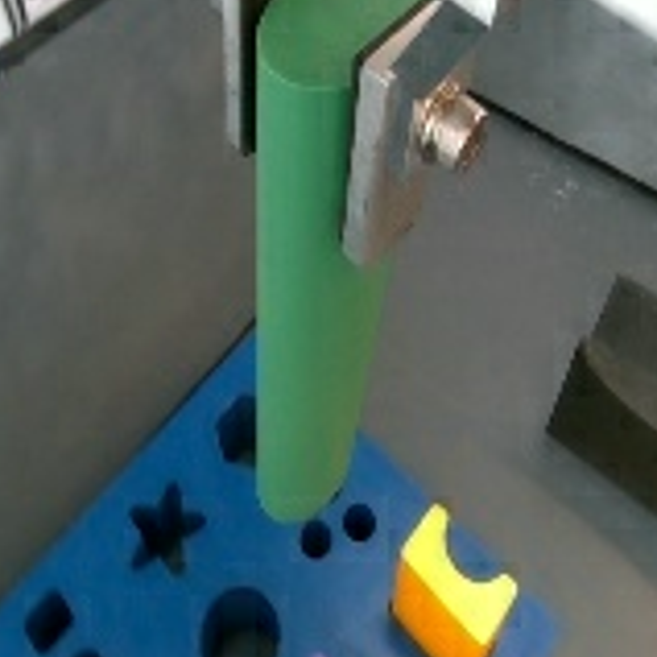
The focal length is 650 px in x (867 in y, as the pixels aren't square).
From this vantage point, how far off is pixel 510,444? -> Approximately 18.4 in.
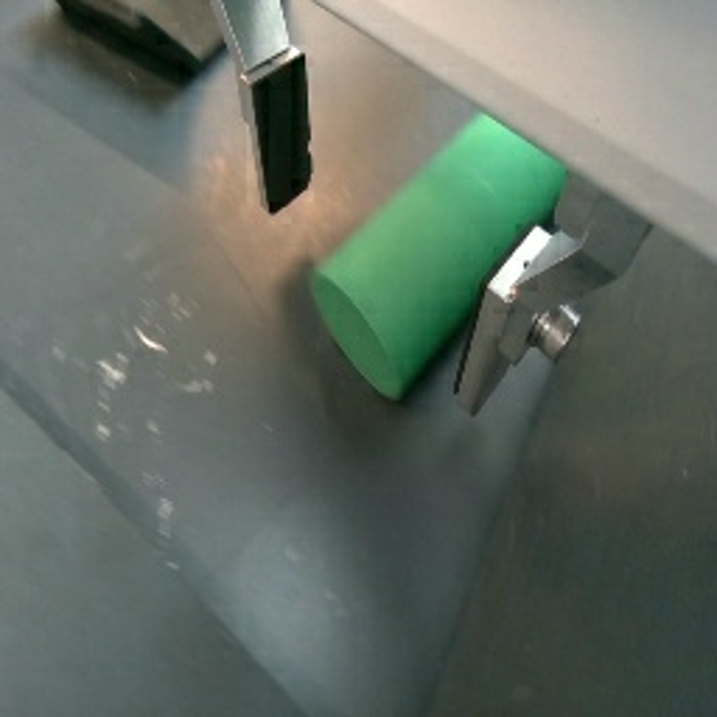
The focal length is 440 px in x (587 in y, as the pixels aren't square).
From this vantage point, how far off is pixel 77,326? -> Approximately 6.7 in.
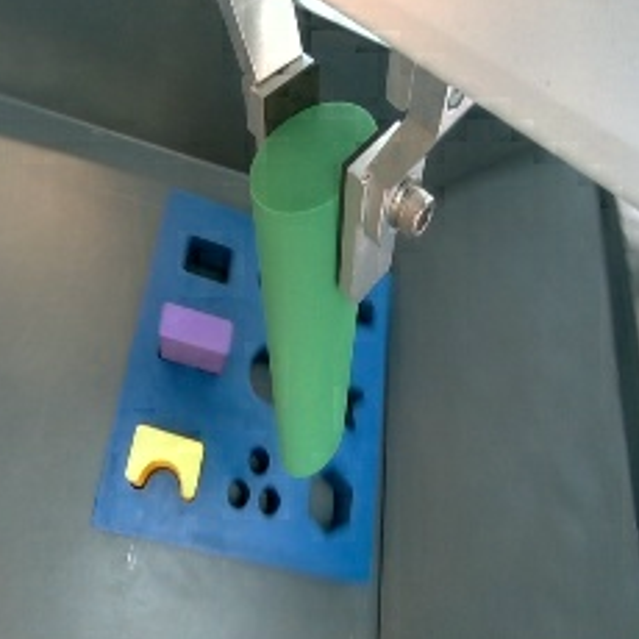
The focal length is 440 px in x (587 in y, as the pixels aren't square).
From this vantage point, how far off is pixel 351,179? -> Approximately 4.7 in.
